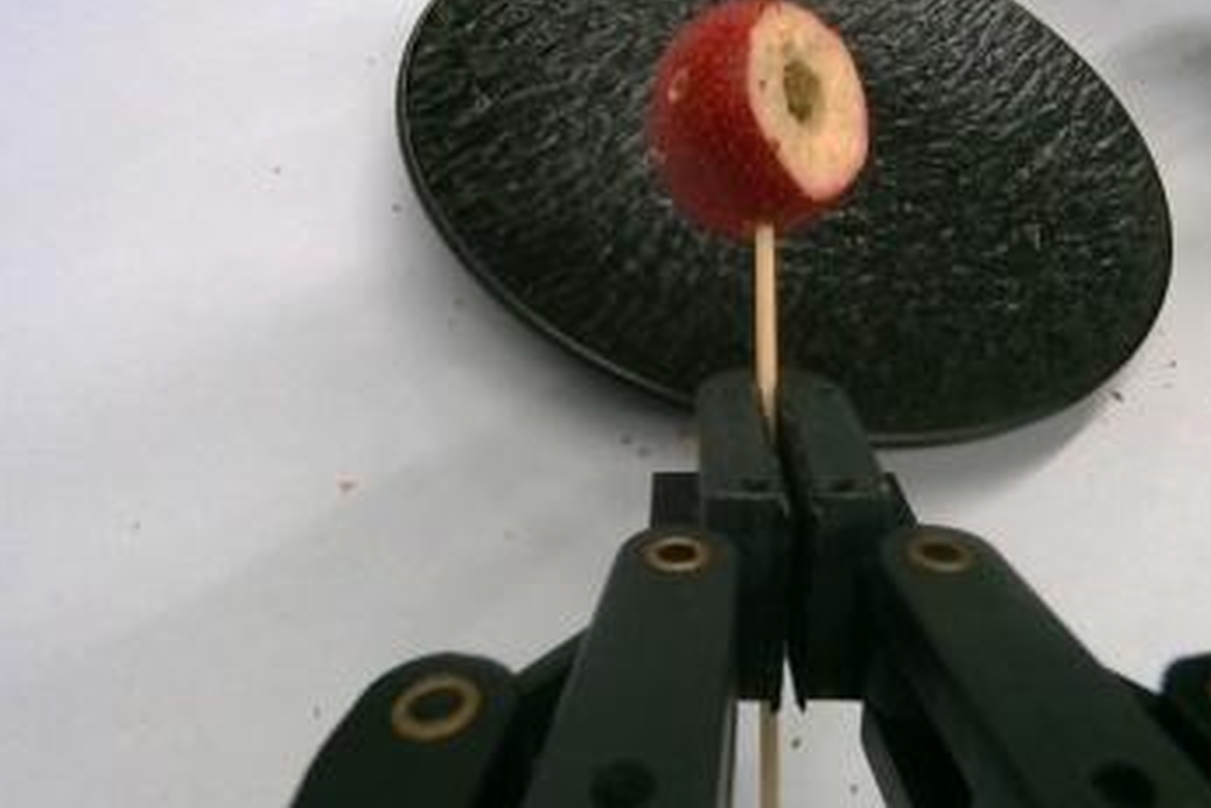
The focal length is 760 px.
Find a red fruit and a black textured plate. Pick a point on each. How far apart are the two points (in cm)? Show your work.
Red fruit: pixel (754, 99), depth: about 8.8 cm
Black textured plate: pixel (971, 288), depth: about 19.3 cm
Offset in the image plane: about 6.5 cm
Depth offset = 19.3 - 8.8 = 10.5 cm
Straight-line distance = sqrt(offset in the image plane^2 + depth offset^2) = sqrt(6.5^2 + 10.5^2) = 12.3 cm
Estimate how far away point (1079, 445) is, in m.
0.19
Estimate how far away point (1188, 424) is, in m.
0.20
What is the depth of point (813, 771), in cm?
13.5
